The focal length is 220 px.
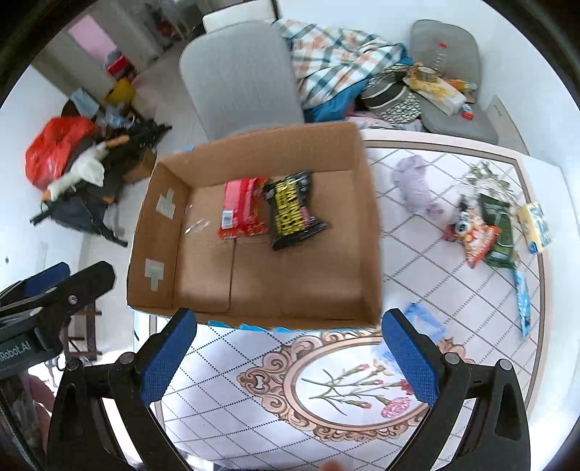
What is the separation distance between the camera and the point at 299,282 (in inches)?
12.70

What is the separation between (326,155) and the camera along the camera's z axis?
0.321 meters

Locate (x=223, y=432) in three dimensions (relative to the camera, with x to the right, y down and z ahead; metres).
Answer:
(-0.117, 0.339, 0.290)

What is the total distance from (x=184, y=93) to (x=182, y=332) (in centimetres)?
257.5

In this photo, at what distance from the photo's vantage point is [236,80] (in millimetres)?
593

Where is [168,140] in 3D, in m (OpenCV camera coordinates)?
(-1.027, -0.920, 1.575)

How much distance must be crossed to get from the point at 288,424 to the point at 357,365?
0.152 m

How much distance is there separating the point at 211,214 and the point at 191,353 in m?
0.256

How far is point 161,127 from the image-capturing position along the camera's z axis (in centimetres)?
151.4

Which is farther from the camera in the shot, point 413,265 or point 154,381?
point 413,265

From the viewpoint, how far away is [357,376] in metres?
0.278

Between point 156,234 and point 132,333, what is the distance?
139.4 centimetres

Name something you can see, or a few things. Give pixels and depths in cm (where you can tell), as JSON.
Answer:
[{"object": "red packet", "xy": [241, 208], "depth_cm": 33.8}, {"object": "yellow packet", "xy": [537, 226]}, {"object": "black-and-yellow packet", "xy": [292, 212], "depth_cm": 32.5}, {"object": "green packet", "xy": [501, 246]}, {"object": "blue wrapper", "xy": [522, 301]}, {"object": "orange packet", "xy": [477, 239], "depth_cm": 24.7}]

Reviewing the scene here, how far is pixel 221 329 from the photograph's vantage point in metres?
0.340

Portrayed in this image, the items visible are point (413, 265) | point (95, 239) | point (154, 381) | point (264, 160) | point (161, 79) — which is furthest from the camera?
point (161, 79)

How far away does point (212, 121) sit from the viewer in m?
0.740

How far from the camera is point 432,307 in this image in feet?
0.910

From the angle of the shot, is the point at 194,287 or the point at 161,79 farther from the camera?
the point at 161,79
